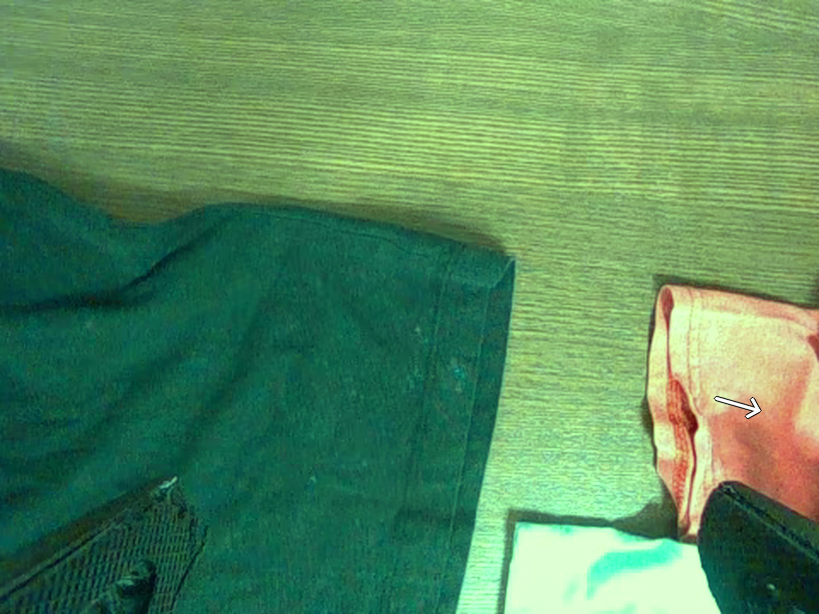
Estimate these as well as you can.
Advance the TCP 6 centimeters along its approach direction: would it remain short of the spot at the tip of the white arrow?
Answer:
Yes.
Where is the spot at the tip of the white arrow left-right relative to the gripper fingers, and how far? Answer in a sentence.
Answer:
It's 14.8 centimeters to the right.
